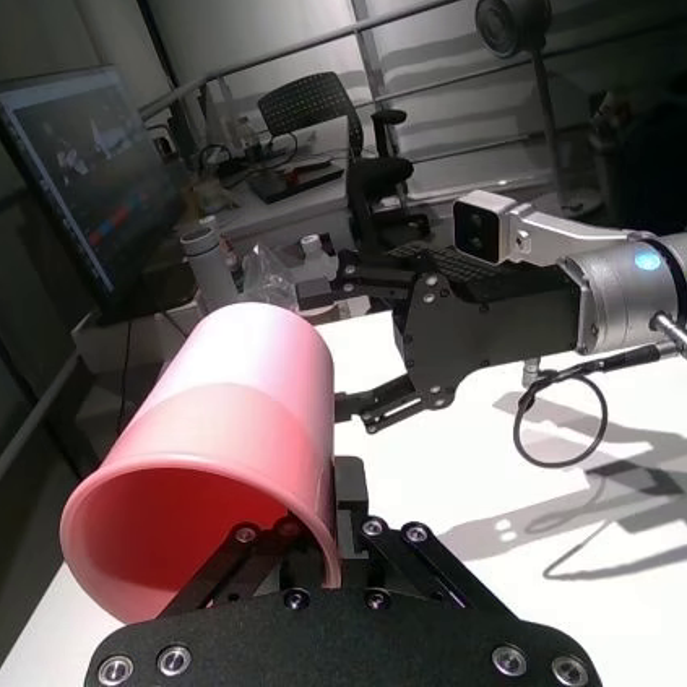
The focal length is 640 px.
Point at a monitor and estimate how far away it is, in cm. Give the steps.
Location: (72, 130)
Endpoints: (41, 76), (147, 257)
Size in pixels = sqrt((147 - 41)^2 + (257 - 76)^2) = 210 px
Physical size: about 35.3 cm
Depth = focal length * physical size / size in pixels = 640 * 35.3 / 210 = 107.6 cm
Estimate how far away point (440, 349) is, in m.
0.35
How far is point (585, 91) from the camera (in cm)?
297.4
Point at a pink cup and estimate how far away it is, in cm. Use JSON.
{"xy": [226, 447], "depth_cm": 13.2}
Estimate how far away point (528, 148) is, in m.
3.16
